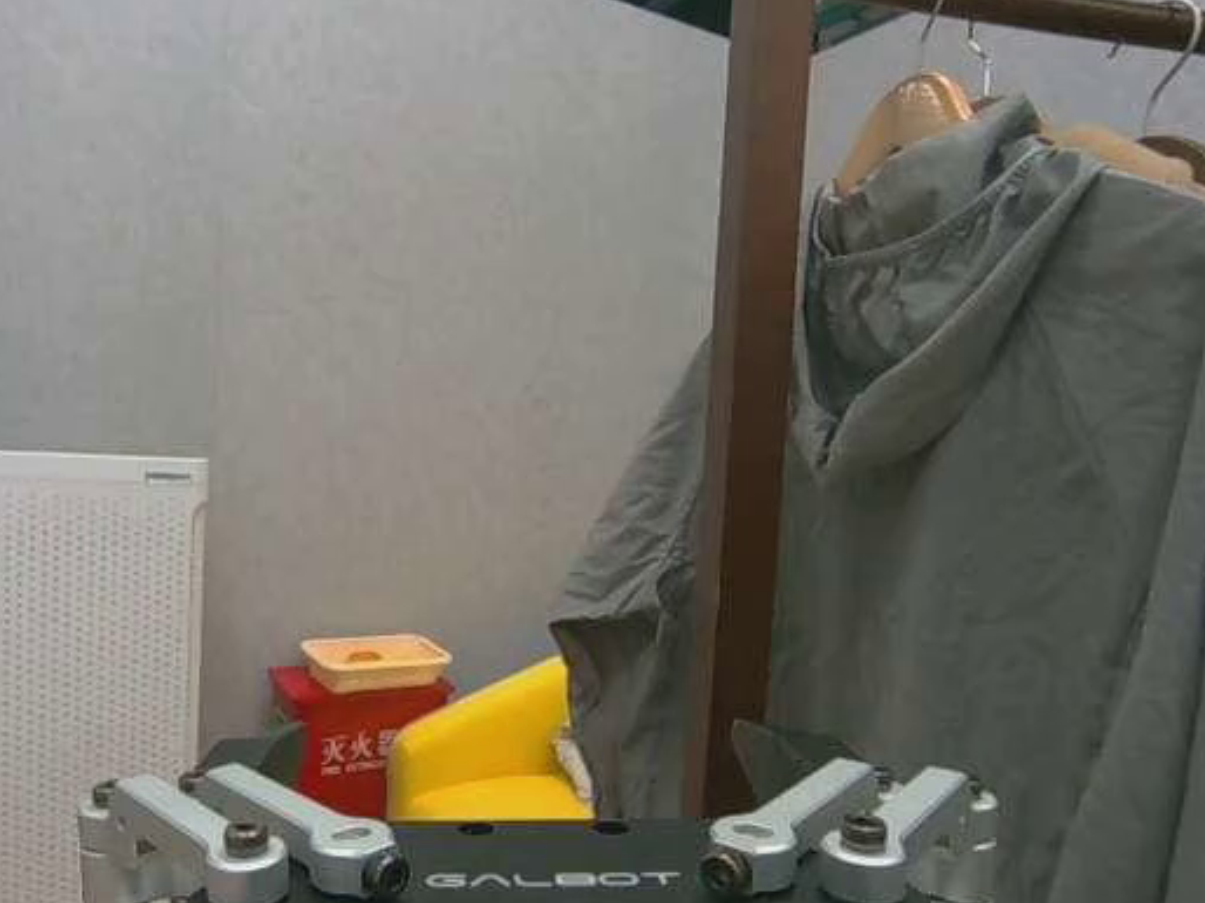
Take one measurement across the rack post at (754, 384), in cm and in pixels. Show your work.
Actual span ~ 4.5 cm
Edge pixels: (712, 382), (789, 386)
Span in pixels = sqrt((789 - 712)**2 + (386 - 382)**2) = 77 px
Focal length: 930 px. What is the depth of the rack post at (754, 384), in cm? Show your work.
Depth = focal length * actual span / span in pixels = 930 * 4.5 / 77 = 54.4 cm
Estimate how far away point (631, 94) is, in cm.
227.1
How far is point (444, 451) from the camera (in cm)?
214.4
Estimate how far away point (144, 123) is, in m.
1.772
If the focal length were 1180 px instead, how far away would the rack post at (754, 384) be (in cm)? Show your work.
Depth = focal length * actual span / span in pixels = 1180 * 4.5 / 77 = 69.0 cm
